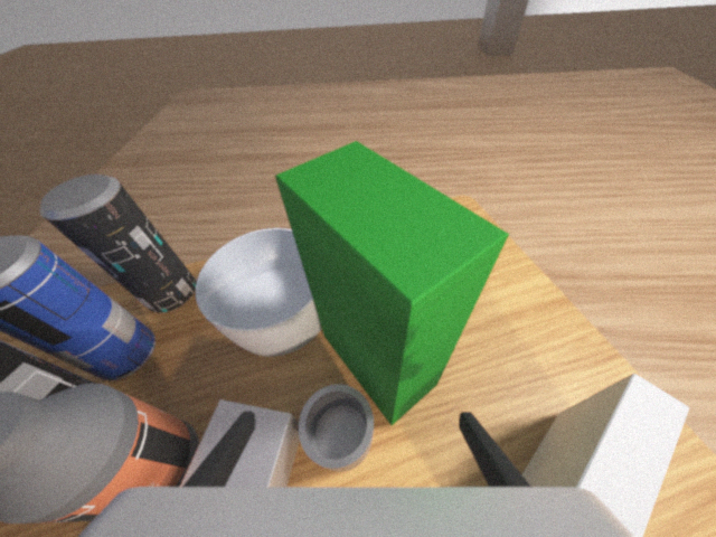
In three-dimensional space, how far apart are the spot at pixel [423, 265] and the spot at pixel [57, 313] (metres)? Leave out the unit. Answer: 0.243
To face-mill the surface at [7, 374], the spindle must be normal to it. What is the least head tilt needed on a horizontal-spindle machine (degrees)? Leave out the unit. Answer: 0
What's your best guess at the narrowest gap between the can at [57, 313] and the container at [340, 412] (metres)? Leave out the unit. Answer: 0.165
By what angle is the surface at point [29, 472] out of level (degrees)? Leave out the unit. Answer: 54
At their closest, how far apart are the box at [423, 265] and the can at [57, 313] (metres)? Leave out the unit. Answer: 0.160
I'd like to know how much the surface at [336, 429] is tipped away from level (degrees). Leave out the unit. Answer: 0
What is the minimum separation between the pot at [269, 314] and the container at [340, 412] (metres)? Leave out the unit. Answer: 0.052
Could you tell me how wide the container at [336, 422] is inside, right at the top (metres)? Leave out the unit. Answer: 0.041
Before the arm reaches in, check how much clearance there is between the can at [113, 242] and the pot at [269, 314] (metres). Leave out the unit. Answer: 0.044
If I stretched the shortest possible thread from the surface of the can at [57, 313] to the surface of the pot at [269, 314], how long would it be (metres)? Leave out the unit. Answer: 0.063
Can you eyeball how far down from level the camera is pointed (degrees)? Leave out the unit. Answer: 50
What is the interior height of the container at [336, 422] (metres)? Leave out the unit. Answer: 0.033
